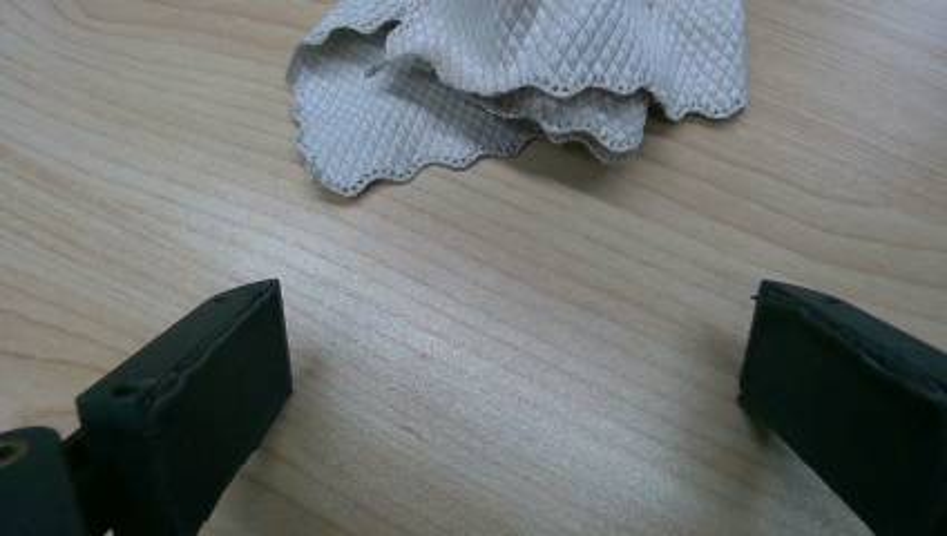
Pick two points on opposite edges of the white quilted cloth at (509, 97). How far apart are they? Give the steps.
Real size ≈ 11.8 cm
Endpoints: (295, 97), (744, 97)
Apparent size = 744 - 295 = 449 px
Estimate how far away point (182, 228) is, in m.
0.11
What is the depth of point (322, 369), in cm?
9.8
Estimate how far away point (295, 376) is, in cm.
9.7
